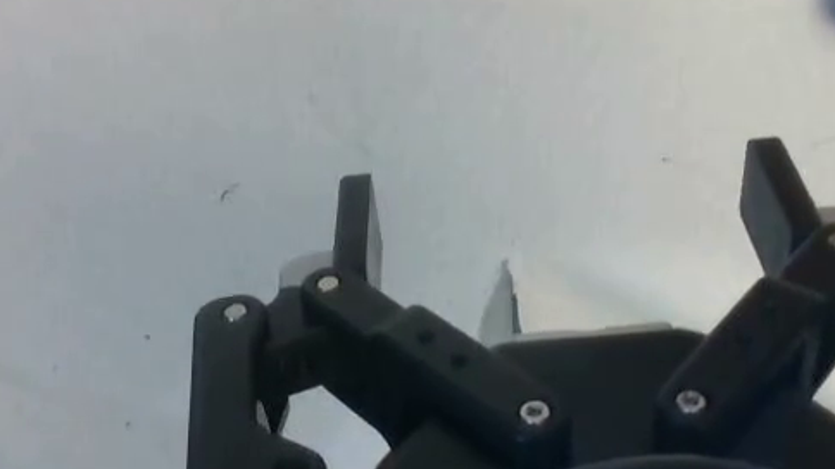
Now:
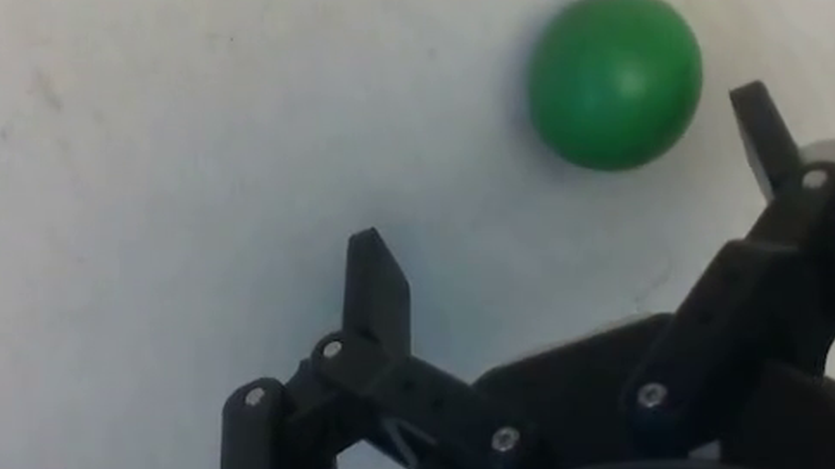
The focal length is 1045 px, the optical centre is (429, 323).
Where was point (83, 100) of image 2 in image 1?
out of view
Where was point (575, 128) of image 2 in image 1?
out of view
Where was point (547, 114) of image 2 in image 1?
out of view
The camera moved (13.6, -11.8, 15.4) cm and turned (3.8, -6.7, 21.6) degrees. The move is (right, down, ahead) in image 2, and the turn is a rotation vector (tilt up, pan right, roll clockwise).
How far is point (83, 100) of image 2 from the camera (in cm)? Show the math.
In image 1: out of view, so can't triangulate
Estimated depth ≈ 27.9 cm
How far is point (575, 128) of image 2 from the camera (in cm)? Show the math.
In image 1: out of view, so can't triangulate
Estimated depth ≈ 26.4 cm
